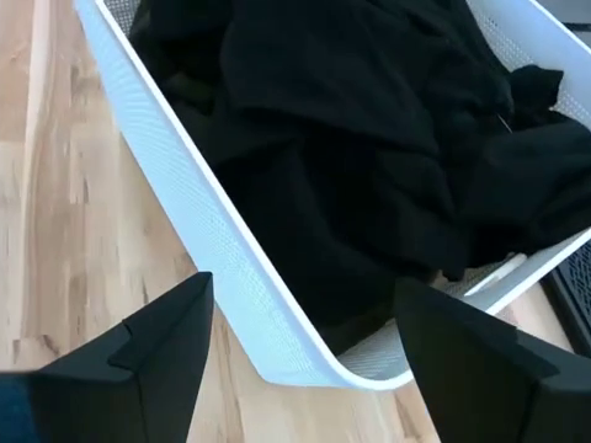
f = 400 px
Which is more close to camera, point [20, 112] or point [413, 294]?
Point [413, 294] is closest.
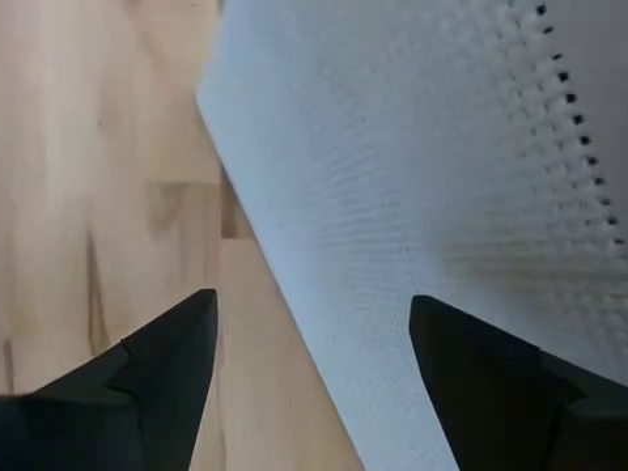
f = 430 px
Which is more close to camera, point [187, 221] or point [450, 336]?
Point [450, 336] is closest.
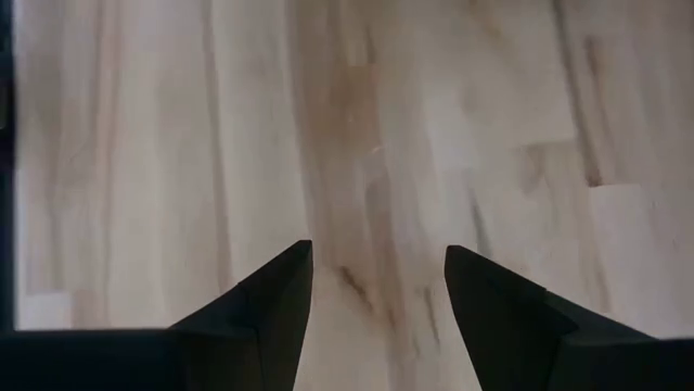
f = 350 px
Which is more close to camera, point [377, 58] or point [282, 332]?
Point [282, 332] is closest.
